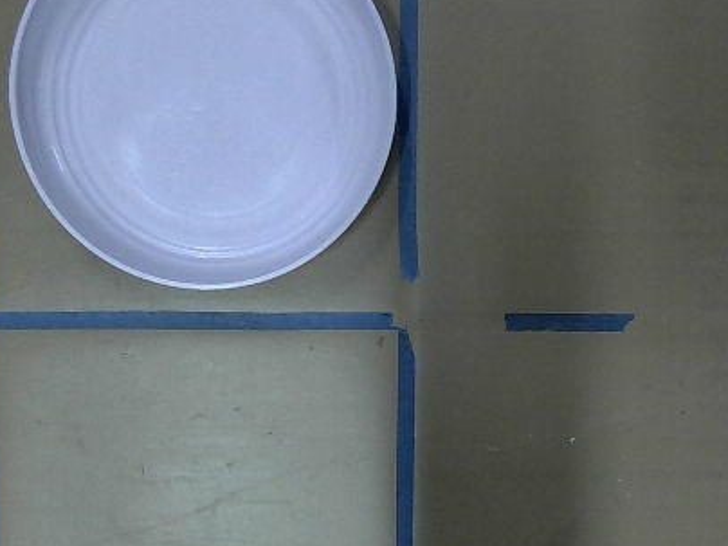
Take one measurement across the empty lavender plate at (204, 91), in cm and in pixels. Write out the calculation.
Physical span ≈ 20.1 cm
Opposite edges: (9, 95), (395, 95)
Apparent span = 395 - 9 = 386 px
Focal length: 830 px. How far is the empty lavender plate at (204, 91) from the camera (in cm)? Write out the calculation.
Depth = focal length * physical span / apparent span = 830 * 20.1 / 386 = 43.2 cm
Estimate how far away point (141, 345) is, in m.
0.47
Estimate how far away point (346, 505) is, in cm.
48.6
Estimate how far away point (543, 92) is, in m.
0.46
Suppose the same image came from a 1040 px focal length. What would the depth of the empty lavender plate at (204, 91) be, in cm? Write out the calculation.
Depth = focal length * physical span / apparent span = 1040 * 20.1 / 386 = 54.2 cm
